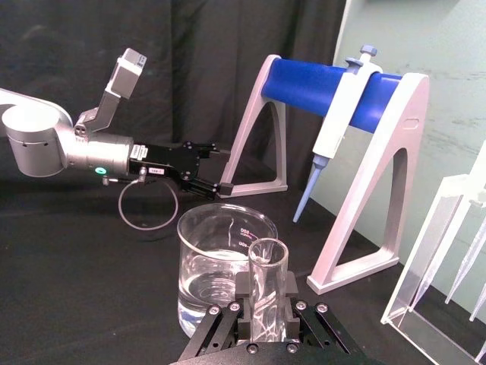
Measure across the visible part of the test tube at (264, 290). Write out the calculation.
Actual size: about 1.6 cm
Endpoints: (250, 290), (285, 290)
Size in the image = 285 - 250 = 35 px
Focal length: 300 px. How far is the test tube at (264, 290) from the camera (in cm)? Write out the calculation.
Distance = focal length * actual size / size in the image = 300 * 1.6 / 35 = 13.7 cm
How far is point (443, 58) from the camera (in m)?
0.665
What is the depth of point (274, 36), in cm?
86.7
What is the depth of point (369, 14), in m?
0.819
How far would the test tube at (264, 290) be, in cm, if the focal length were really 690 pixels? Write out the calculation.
Distance = focal length * actual size / size in the image = 690 * 1.6 / 35 = 31.5 cm
